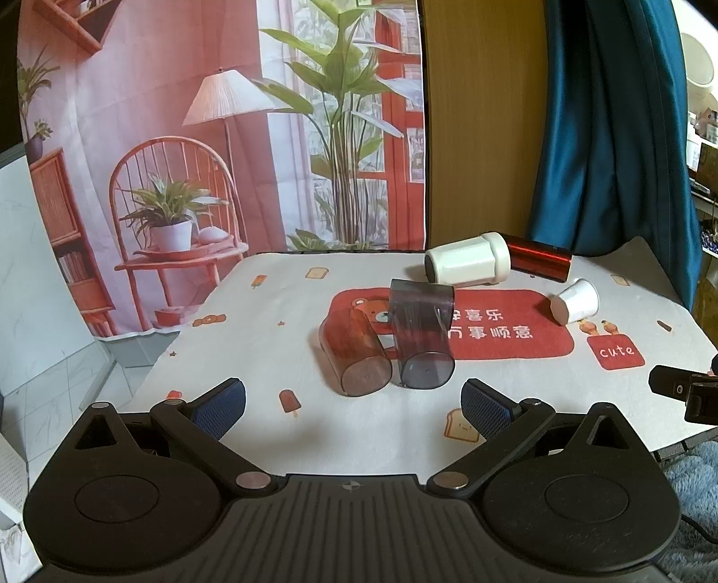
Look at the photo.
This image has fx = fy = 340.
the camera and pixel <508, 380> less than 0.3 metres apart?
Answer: no
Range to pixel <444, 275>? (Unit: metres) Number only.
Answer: 0.520
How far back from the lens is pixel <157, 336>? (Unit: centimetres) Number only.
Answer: 100.4
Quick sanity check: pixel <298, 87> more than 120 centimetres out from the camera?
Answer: no
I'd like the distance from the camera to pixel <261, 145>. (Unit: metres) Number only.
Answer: 0.728
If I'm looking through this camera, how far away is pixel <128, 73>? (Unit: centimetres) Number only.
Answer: 55.6
